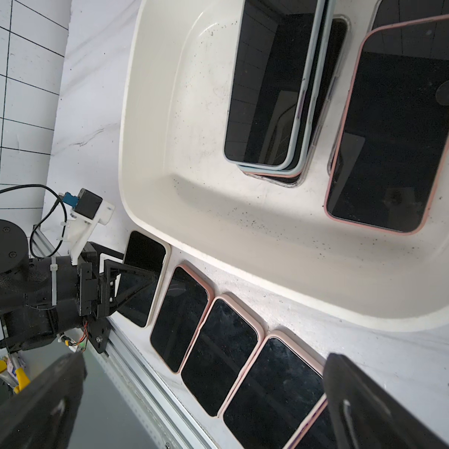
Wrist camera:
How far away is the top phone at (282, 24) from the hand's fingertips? Approximately 26.2 cm.
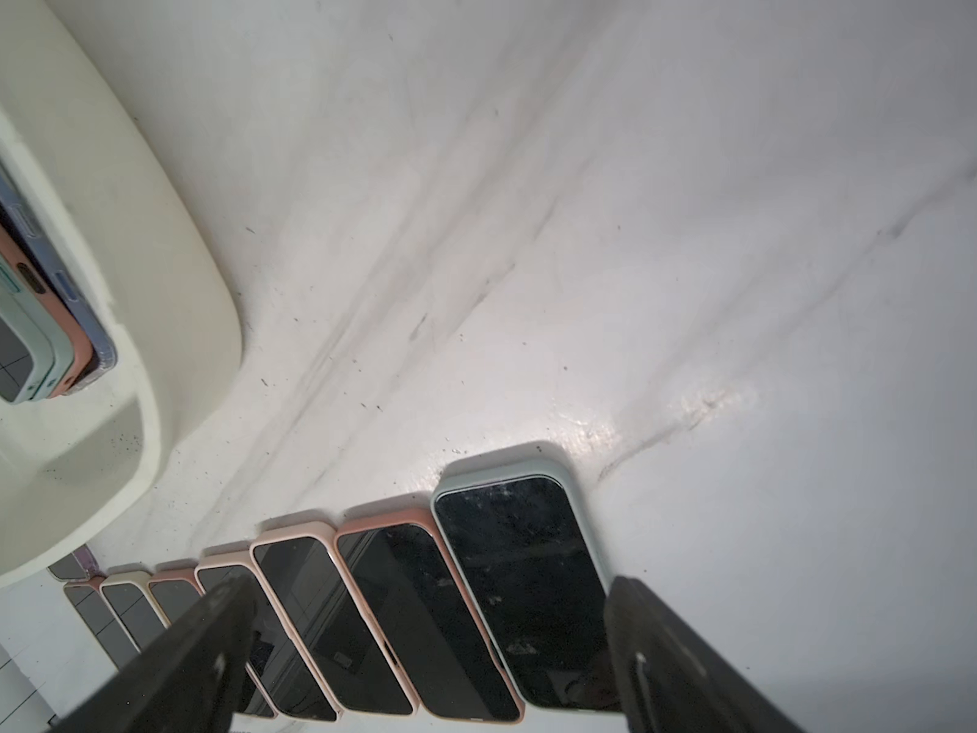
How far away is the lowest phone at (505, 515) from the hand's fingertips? Approximately 11.4 cm.
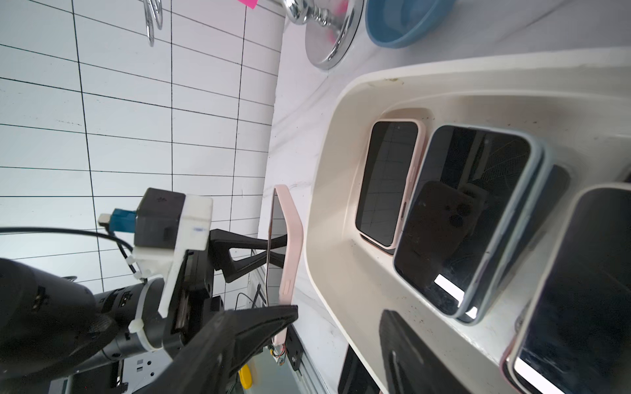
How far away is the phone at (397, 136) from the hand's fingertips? Approximately 24.0 cm.
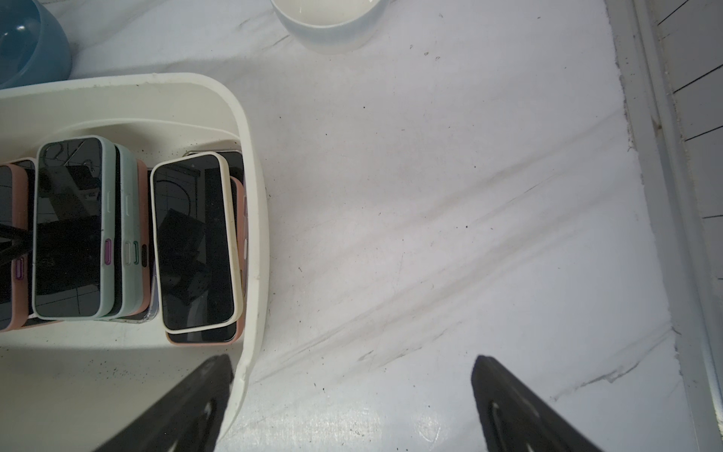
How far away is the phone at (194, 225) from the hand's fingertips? Approximately 20.9 cm.
